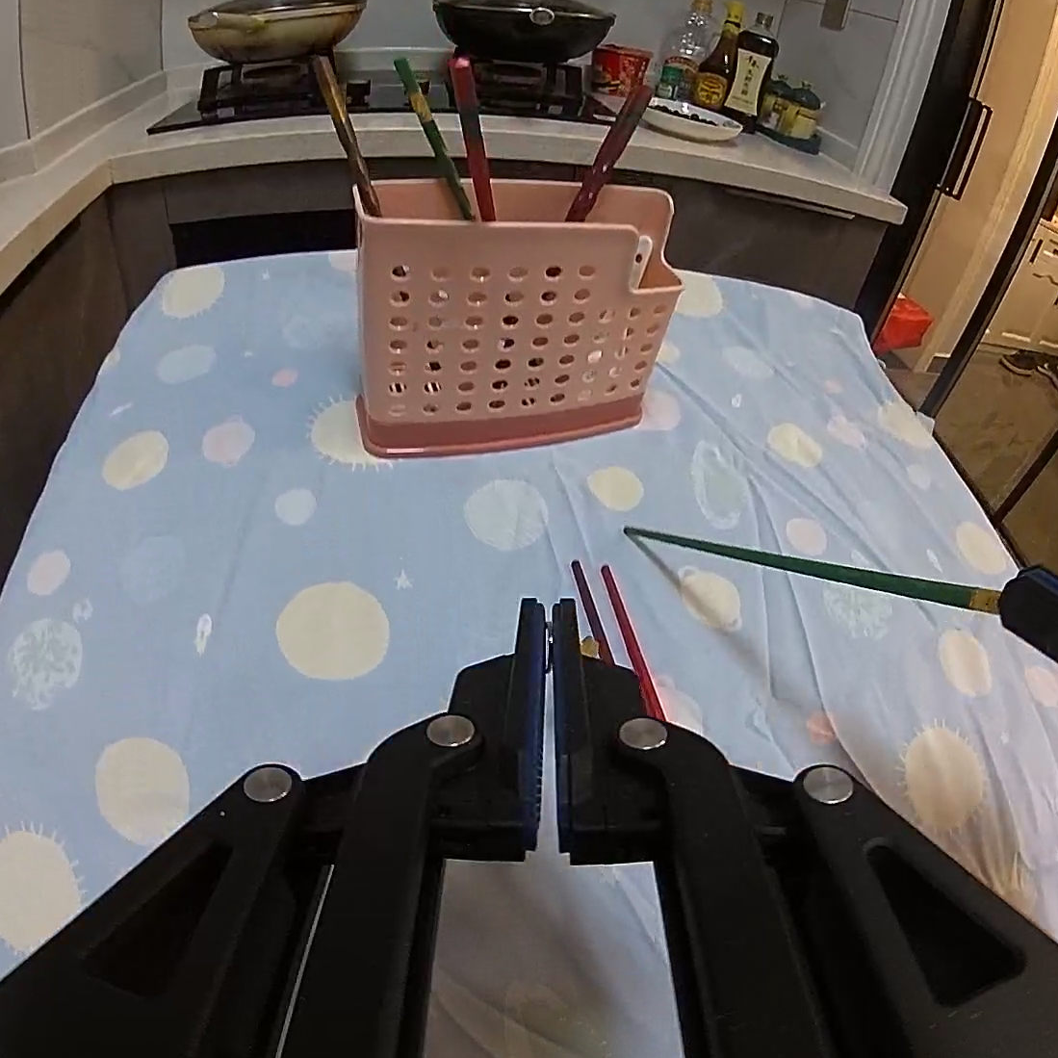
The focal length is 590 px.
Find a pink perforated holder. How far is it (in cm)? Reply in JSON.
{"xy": [523, 328], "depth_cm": 30.4}
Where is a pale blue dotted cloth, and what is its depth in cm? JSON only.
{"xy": [228, 589], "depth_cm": 25.6}
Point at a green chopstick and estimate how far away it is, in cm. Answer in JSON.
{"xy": [404, 72], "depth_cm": 24.1}
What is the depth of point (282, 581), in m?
0.266
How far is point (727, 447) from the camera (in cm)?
39.2
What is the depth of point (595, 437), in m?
0.379
